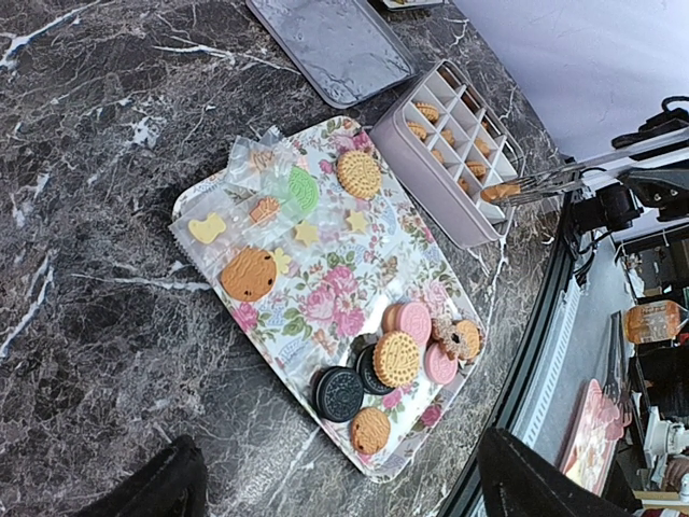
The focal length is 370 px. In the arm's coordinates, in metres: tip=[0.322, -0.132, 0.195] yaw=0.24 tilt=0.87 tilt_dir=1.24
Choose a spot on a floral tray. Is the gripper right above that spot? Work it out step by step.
Floral tray: pixel (331, 298)
Where the gripper would land: (206, 398)
Offset right in the image ≈ 0.101 m
Offset up in the image ≈ 0.081 m
Image right, in the arm's axes = (cos(yaw), sin(yaw)) = (cos(0.24), sin(0.24)) = (0.971, 0.238)
Image up, in the arm's axes = (-sin(yaw), cos(yaw)) = (-0.238, 0.971)
Move = offset right * image right + offset up * image up = 0.101 * (0.971, 0.238) + 0.081 * (-0.238, 0.971) = (0.079, 0.103) m
New position = tip + move = (0.322, -0.132) + (0.079, 0.103) = (0.401, -0.029) m
Distance to move = sqrt(0.079^2 + 0.103^2) = 0.130 m
Lined up (within 0.02 m)? 0.130 >= 0.02, so no
